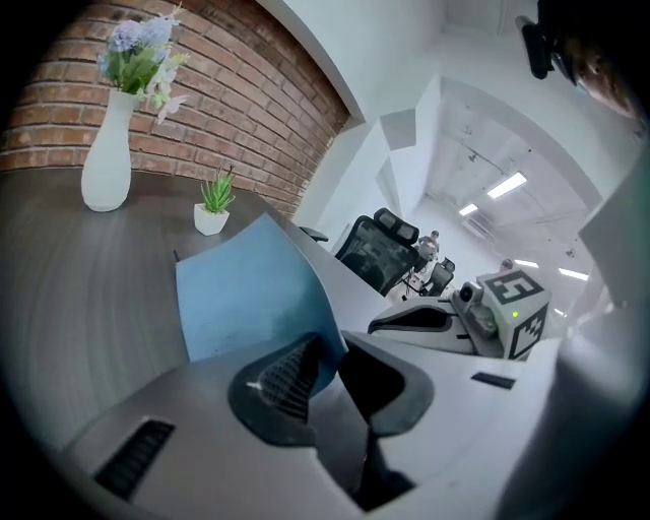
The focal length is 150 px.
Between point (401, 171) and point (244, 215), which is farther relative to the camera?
point (401, 171)

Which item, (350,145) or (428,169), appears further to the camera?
(428,169)

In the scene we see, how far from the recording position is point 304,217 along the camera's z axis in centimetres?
100.6

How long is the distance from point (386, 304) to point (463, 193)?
5.413 meters

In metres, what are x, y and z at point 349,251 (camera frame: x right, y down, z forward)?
(0.171, -0.062, 1.100)

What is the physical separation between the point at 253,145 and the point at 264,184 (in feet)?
0.677

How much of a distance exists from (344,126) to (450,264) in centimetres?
271.5

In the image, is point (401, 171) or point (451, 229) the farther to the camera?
point (451, 229)

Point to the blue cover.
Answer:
(244, 295)

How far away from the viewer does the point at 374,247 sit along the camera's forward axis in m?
1.081

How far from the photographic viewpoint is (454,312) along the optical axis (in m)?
0.140

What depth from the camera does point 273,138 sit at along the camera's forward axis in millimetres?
582

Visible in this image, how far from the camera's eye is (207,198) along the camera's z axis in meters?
0.234

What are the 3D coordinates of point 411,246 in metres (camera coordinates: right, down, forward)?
(0.619, -0.099, 1.024)

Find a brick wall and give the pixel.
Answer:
[203,111]

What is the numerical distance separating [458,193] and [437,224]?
1.231 meters

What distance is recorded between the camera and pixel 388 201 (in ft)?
8.533

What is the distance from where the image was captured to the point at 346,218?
124.8 centimetres

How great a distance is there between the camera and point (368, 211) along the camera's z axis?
2.148 metres
